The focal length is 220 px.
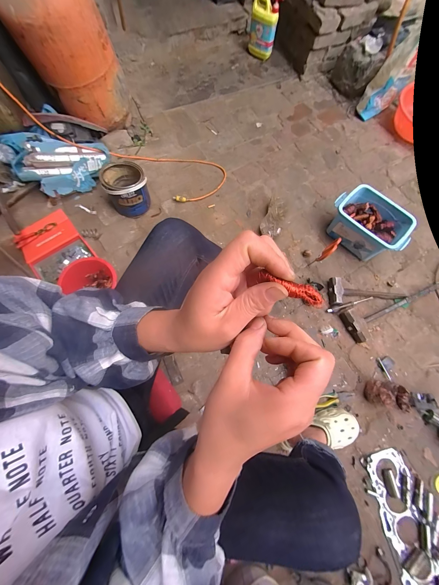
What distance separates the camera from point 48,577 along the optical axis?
0.153 m

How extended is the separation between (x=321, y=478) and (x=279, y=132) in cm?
134.5

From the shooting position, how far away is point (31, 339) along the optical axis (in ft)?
0.735

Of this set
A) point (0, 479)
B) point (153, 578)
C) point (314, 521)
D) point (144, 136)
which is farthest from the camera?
point (144, 136)

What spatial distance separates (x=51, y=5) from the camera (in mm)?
686

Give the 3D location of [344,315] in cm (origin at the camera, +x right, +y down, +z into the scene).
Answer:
(46.3, 8.4, 82.2)

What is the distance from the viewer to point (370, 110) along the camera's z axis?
1097mm

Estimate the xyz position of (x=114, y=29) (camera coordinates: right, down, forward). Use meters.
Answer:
(-0.523, -1.311, 1.103)

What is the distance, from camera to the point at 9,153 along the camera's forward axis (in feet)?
2.877

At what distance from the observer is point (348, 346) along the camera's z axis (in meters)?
0.813

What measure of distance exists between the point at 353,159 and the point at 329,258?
0.535 m

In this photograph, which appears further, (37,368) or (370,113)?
(370,113)

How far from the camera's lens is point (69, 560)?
6.42 inches

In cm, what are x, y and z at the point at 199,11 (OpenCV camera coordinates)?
(-10.5, -146.7, 115.5)

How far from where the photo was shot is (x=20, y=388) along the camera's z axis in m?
0.224

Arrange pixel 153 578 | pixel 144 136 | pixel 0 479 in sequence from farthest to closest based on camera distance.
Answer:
1. pixel 144 136
2. pixel 153 578
3. pixel 0 479

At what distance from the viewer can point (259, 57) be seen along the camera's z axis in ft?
3.935

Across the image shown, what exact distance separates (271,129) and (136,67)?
83.4 cm

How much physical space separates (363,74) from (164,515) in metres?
1.685

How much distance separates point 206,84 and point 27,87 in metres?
0.850

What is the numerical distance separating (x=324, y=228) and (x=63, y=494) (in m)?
1.085

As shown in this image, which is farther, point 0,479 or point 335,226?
point 335,226

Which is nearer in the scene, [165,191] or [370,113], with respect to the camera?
[165,191]
